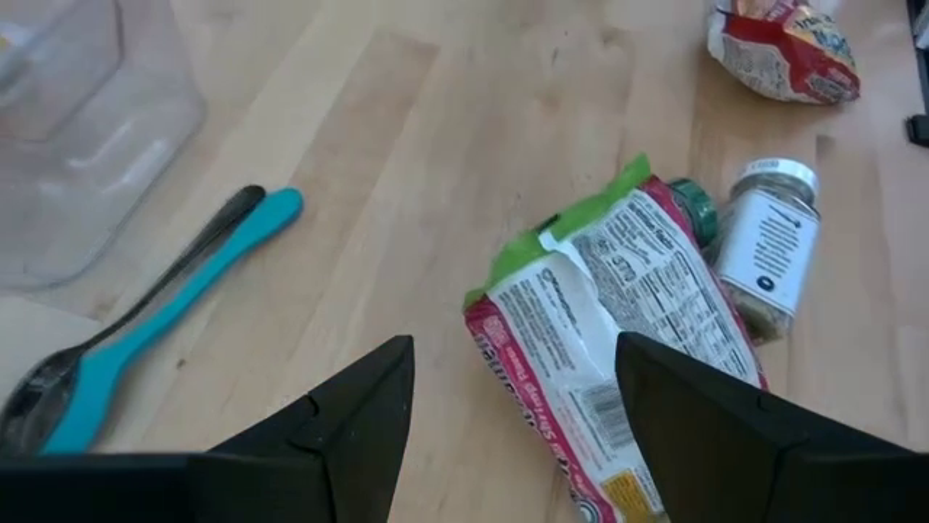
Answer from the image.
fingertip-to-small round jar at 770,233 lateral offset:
147 mm right
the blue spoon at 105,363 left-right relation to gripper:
Left
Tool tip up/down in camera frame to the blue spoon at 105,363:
Down
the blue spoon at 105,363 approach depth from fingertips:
88 mm
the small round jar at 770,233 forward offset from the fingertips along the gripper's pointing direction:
139 mm
